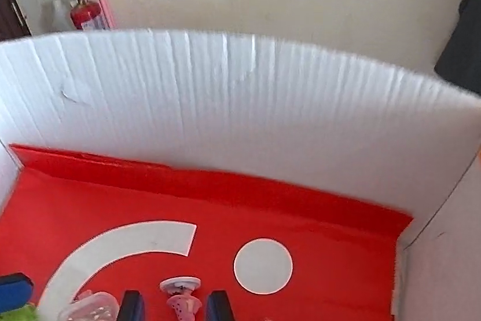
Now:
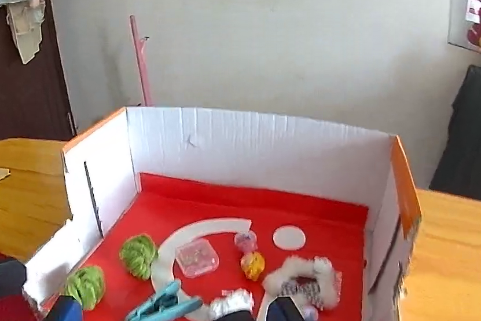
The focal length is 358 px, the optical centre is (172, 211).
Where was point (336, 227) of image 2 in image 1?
[347, 241]
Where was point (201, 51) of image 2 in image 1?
out of view
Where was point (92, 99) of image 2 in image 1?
out of view
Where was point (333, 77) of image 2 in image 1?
out of view
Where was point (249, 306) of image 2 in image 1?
out of view
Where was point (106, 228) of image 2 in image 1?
out of view
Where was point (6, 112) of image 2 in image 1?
out of view
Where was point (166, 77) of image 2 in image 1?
out of view
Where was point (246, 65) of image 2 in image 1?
out of view
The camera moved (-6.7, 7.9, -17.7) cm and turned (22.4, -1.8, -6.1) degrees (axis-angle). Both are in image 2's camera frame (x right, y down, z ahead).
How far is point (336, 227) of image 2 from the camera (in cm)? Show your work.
In image 1: (347, 241)
Lens distortion: too large to triangulate
Estimated depth ≈ 33.8 cm
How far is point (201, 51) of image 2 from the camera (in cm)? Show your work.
In image 1: out of view, so can't triangulate
Estimated depth ≈ 136.1 cm
